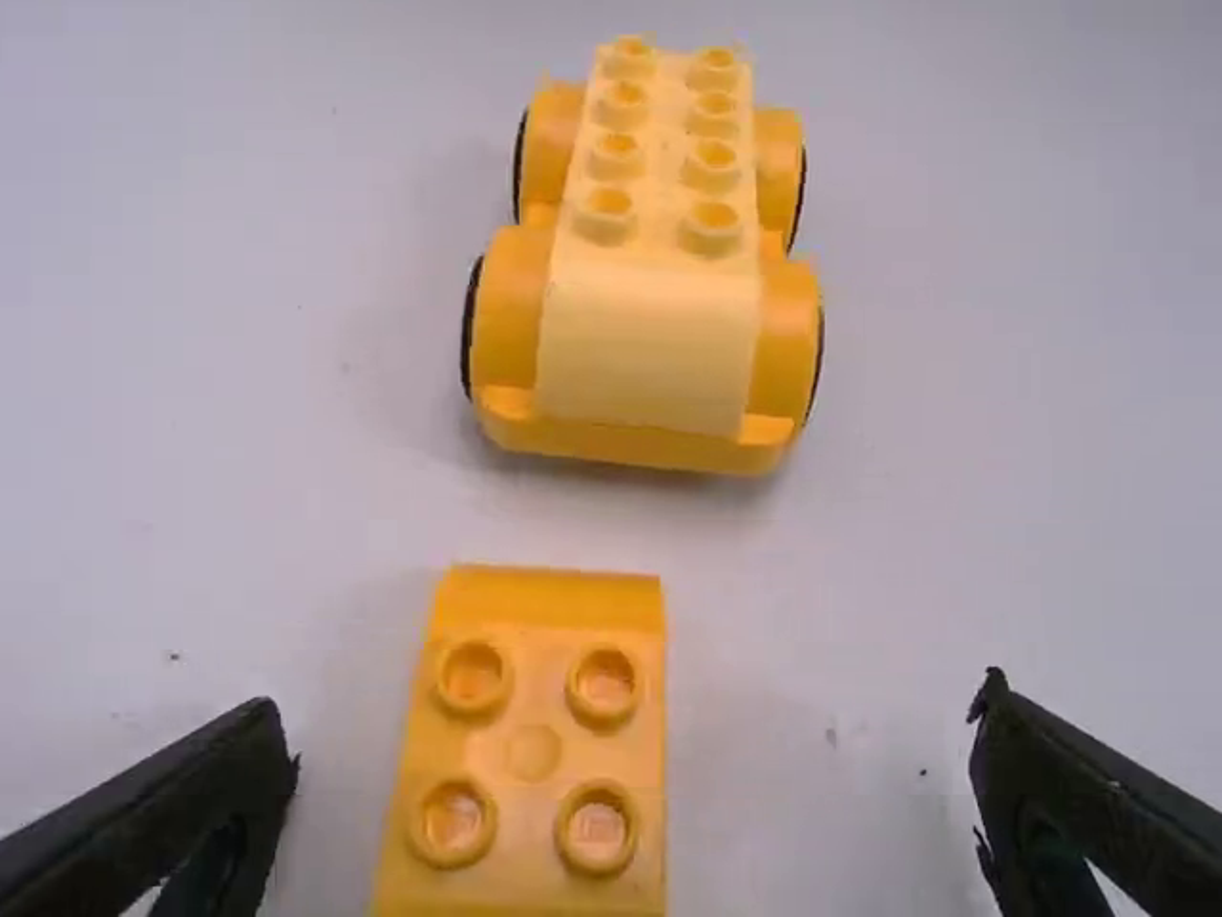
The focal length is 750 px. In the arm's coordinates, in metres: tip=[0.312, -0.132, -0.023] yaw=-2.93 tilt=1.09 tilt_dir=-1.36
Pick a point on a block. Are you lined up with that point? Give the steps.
Block: pixel (535, 749)
Where the gripper would land, going straight down: (631, 736)
Gap right in the image ≈ -0.012 m
Gap up in the image ≈ -0.004 m
Image right, in the arm's axes = (cos(yaw), sin(yaw)) = (cos(-2.93), sin(-2.93)) = (-0.978, -0.210)
Image up, in the arm's axes = (-sin(yaw), cos(yaw)) = (0.210, -0.978)
Move = gap right × image right + gap up × image up = -0.012 × (-0.978, -0.210) + (-0.004) × (0.210, -0.978) = (0.011, 0.006) m
Target = tip + move = (0.312, -0.132) + (0.011, 0.006) = (0.323, -0.126) m
Distance to move = √(0.011² + 0.006²) = 0.013 m
Lined up (within 0.02 m)? 0.013 < 0.02, so yes
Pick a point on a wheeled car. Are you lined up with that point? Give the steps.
Wheeled car: pixel (650, 344)
Where the gripper would land, going straight down: (631, 736)
Gap right in the image ≈ 0.002 m
Gap up in the image ≈ 0.053 m
Image right, in the arm's axes = (cos(yaw), sin(yaw)) = (cos(-2.93), sin(-2.93)) = (-0.978, -0.210)
Image up, in the arm's axes = (-sin(yaw), cos(yaw)) = (0.210, -0.978)
Move = gap right × image right + gap up × image up = 0.002 × (-0.978, -0.210) + 0.053 × (0.210, -0.978) = (0.009, -0.052) m
Target = tip + move = (0.312, -0.132) + (0.009, -0.052) = (0.321, -0.184) m
Distance to move = √(0.009² + (-0.052)²) = 0.053 m
Lined up (within 0.02 m)? 0.053 ≥ 0.02, so no
